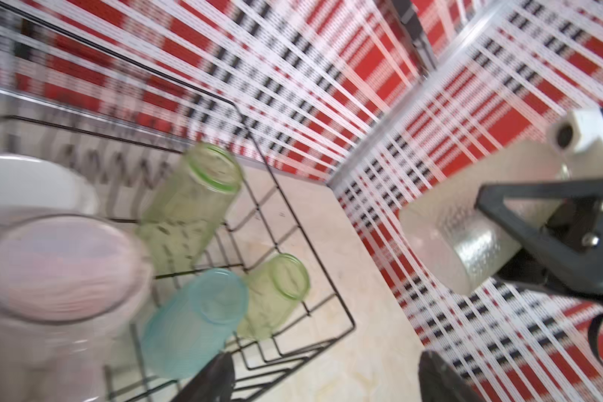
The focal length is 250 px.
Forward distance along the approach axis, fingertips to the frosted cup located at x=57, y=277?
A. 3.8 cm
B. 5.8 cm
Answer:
B. 5.8 cm
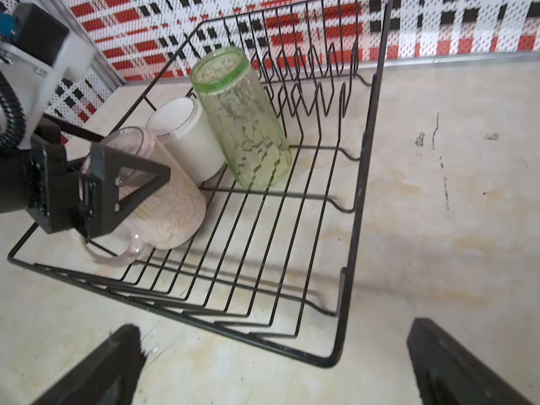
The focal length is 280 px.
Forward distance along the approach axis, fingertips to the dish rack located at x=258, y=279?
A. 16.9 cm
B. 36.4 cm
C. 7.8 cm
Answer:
A. 16.9 cm
